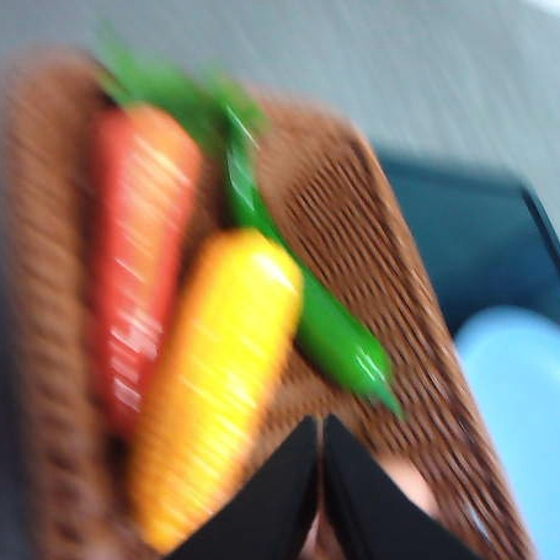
Suppose someone mistakenly exchanged the positions of the green pepper seen at (334, 339) and the red vegetable seen at (148, 160). Would the red vegetable seen at (148, 160) end up on the right or left of the green pepper seen at (334, 339) from this camera's view?
Answer: right
A speaker who always confuses left and right asks for 'the right one' of the green pepper seen at (334, 339) and the red vegetable seen at (148, 160) in this picture. Which do they actually want, the red vegetable seen at (148, 160) or the green pepper seen at (334, 339)?
Answer: the red vegetable
